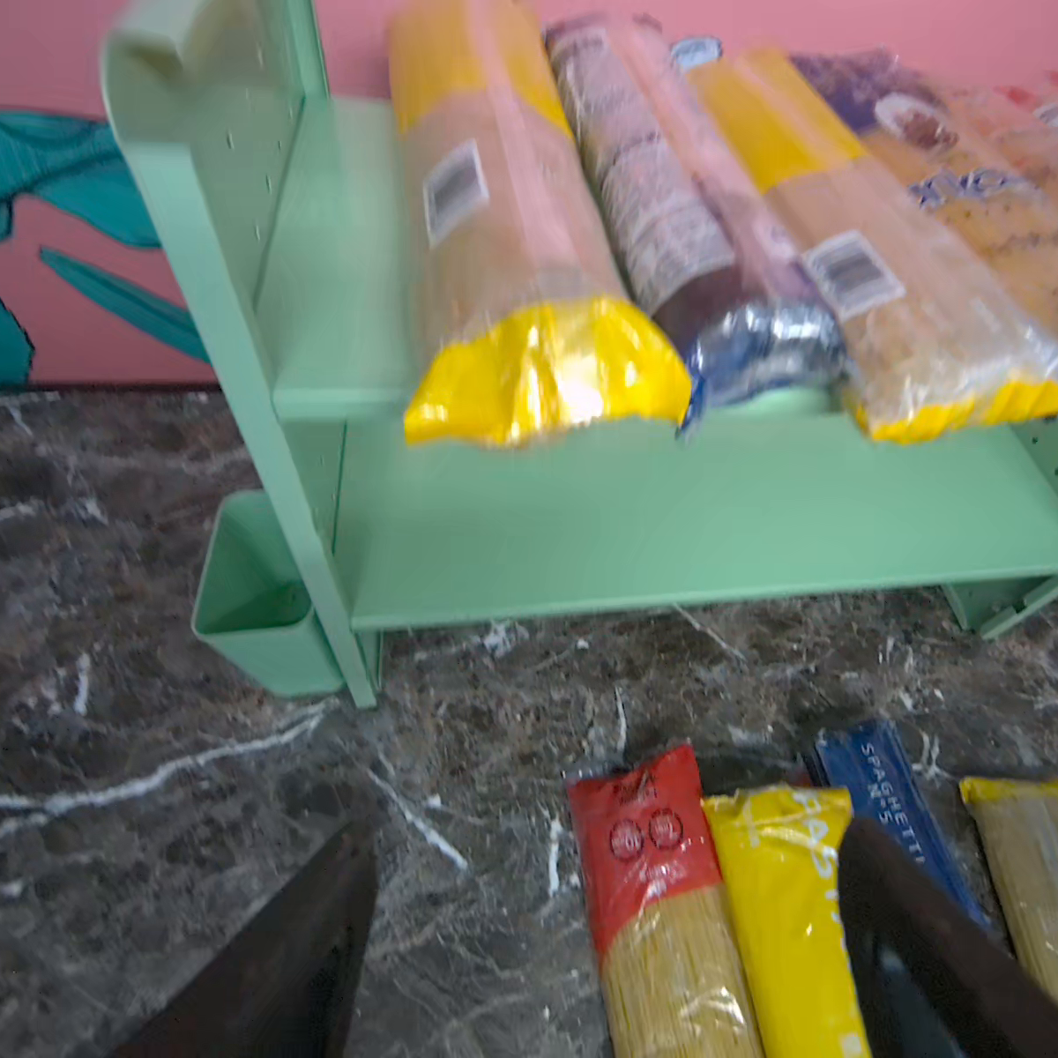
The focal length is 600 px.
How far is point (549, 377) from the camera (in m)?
0.168
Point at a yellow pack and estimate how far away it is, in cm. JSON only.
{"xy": [775, 828], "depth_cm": 34.2}
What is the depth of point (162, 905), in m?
0.329
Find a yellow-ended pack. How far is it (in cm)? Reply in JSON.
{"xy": [957, 361], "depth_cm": 20.0}
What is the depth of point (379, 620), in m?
0.309
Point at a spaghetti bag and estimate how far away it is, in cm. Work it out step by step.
Pixel: (675, 997)
Opposite edges: (590, 929), (725, 900)
Apparent size = sqrt((725 - 590)^2 + (929 - 900)^2) = 138 px
Real size ≈ 7.8 cm
Depth = focal length * real size / apparent size = 600 * 7.8 / 138 = 33.9 cm
